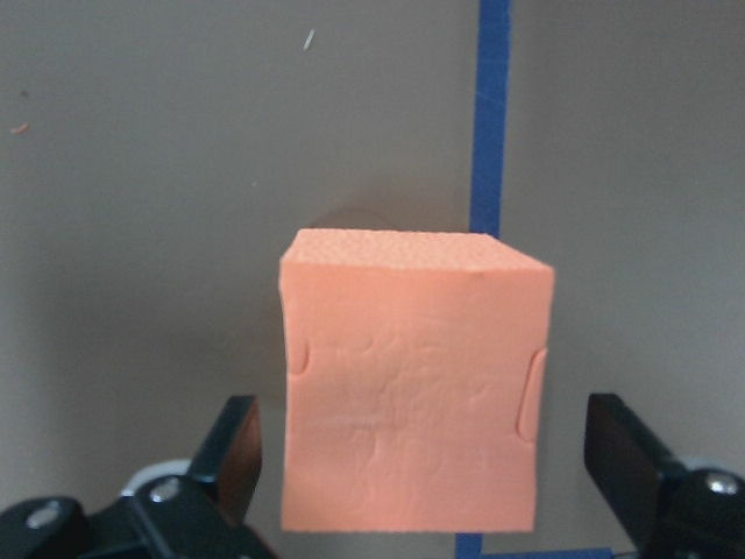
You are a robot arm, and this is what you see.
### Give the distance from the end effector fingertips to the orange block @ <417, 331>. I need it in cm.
About 5.6 cm.

